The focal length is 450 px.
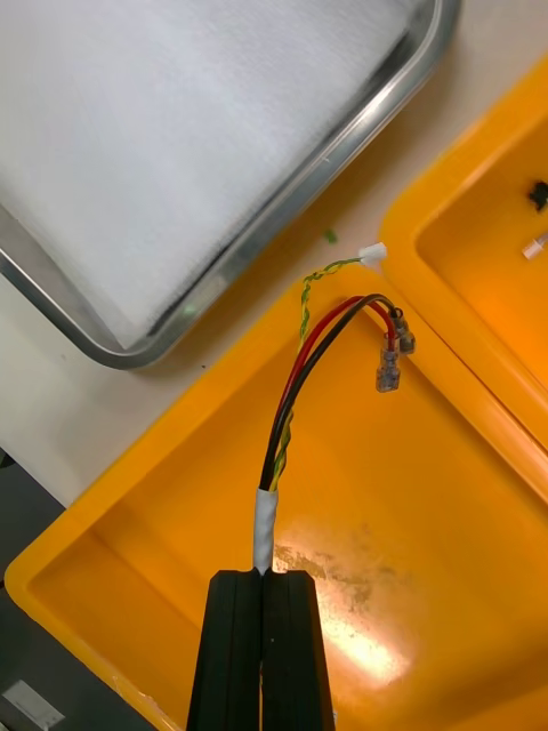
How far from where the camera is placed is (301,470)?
0.956 feet

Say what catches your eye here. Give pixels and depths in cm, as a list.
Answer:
- tray [284, 206]: 21.6 cm

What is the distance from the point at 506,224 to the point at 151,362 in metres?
0.203

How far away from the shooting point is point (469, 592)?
0.972 feet

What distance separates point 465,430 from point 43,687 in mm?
2143

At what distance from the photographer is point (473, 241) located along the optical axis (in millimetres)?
232

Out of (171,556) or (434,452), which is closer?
(434,452)

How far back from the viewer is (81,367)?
0.306 meters

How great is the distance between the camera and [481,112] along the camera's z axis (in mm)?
216

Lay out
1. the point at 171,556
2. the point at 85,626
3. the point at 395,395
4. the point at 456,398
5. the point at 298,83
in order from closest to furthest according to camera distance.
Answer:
1. the point at 456,398
2. the point at 298,83
3. the point at 395,395
4. the point at 85,626
5. the point at 171,556

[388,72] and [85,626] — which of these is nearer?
[388,72]

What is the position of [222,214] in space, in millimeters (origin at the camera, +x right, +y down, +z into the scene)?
(-23, -83, 248)

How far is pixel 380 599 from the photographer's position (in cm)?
31.1

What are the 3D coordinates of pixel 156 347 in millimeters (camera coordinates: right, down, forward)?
(-61, -10, 255)

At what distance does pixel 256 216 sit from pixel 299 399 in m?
0.110

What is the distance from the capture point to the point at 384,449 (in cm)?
27.6

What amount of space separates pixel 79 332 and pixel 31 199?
0.089 metres

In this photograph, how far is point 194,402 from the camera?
21.8 cm
